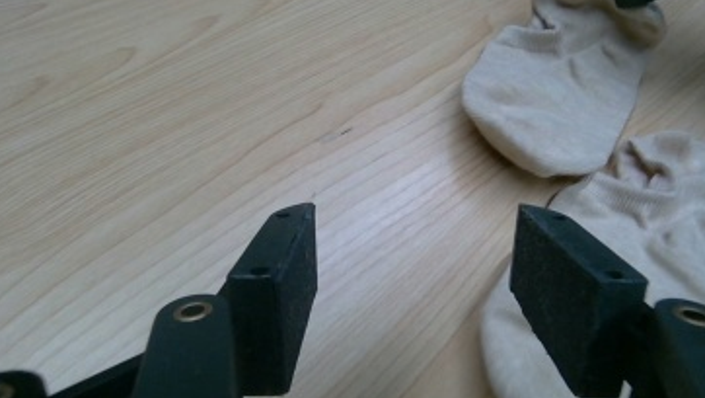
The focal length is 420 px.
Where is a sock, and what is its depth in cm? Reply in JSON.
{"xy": [554, 80], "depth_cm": 23.1}
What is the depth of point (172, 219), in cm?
16.4
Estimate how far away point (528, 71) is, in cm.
23.0
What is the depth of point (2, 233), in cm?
15.4
